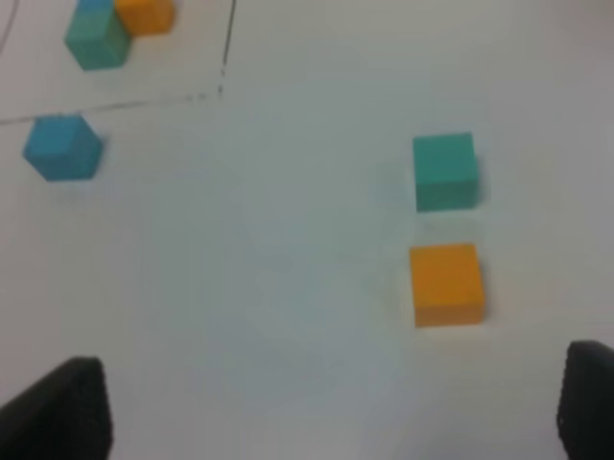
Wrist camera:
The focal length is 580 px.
Prompt: Where along the depth axis is the point at (366, 18), counting from the camera (cm)? Round it.
Response: approximately 52 cm

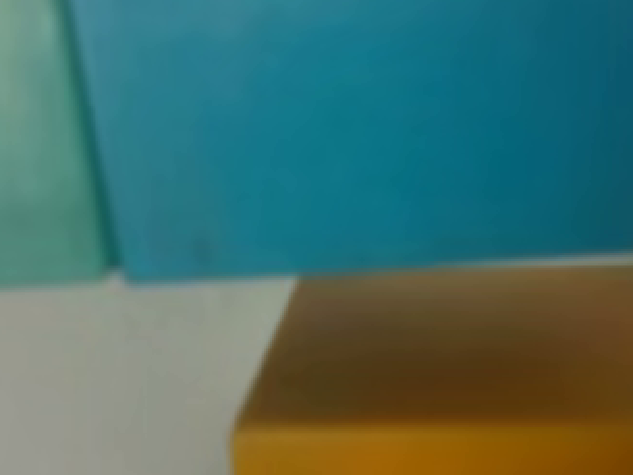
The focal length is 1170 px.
Prompt: Where along the depth axis is the point at (82, 317), counting from the camera (cm)? Round it.
Response: approximately 11 cm

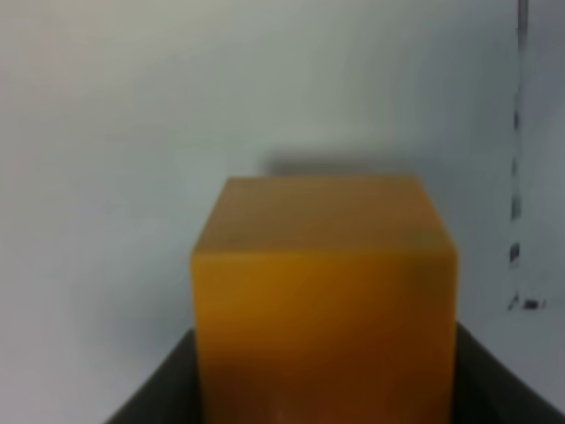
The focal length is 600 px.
Prompt: Where along the depth axis is the point at (216, 337), counting from the camera (cm)? Round it.
Response: approximately 9 cm

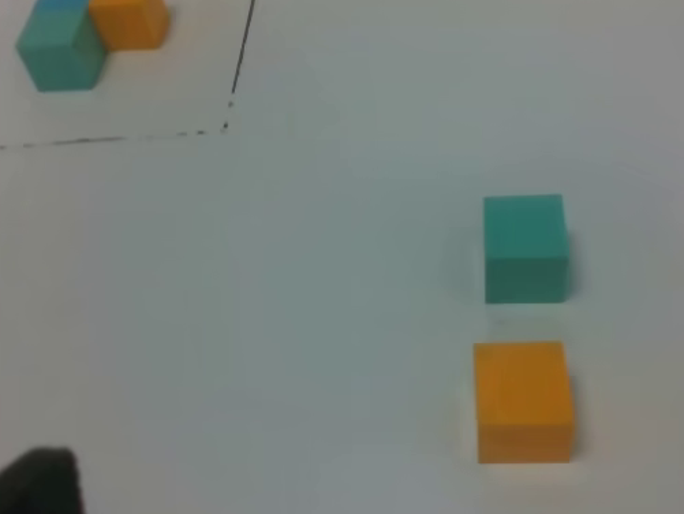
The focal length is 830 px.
Prompt: Where along the depth axis is the point at (286, 96), counting from the camera (cm)? Round it.
Response: approximately 54 cm

